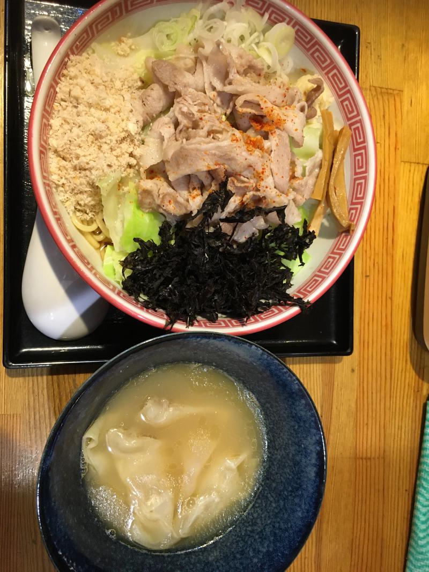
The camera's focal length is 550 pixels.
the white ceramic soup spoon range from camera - 31 cm.
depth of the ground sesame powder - 28 cm.
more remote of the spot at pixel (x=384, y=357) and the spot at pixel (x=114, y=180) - The spot at pixel (x=384, y=357).
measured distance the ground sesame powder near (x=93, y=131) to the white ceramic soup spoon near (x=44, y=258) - 8 cm.
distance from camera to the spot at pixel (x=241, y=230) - 31 cm.
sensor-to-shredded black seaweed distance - 30 cm.
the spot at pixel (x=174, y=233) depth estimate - 30 cm.
